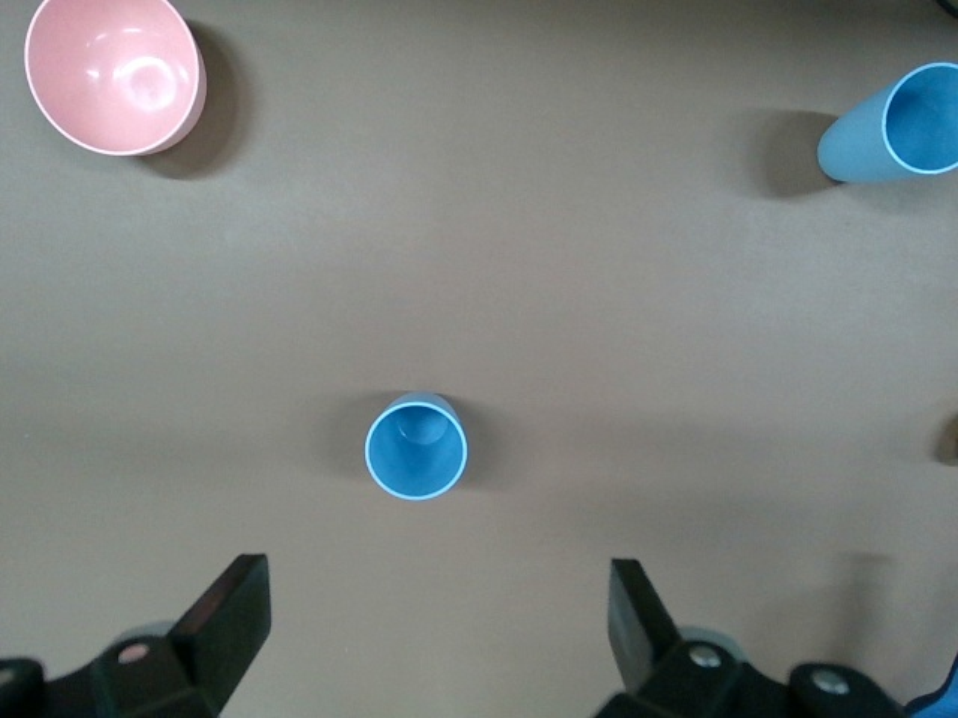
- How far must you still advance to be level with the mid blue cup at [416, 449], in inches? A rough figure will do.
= 15
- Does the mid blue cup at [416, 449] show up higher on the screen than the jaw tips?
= Yes.
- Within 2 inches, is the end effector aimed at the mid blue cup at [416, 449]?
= No.
